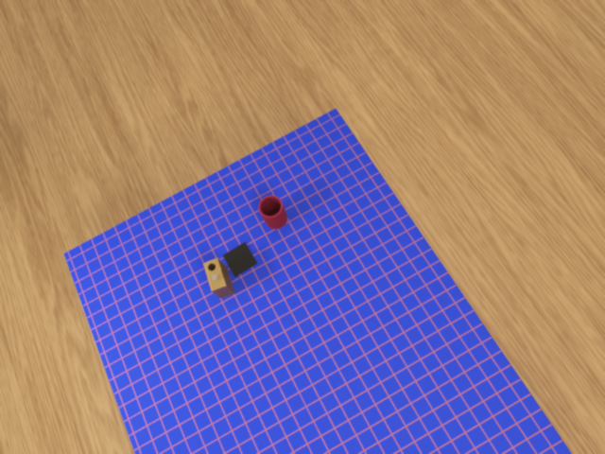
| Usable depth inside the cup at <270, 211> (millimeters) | 62 |
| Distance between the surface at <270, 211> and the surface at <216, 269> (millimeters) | 184 |
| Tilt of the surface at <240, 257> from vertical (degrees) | 90 |
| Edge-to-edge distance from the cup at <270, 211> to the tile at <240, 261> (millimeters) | 60 |
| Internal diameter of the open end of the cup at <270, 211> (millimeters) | 42 |
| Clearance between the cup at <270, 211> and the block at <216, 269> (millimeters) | 124 |
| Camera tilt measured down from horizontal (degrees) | 69 |
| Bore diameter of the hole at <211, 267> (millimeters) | 16 |
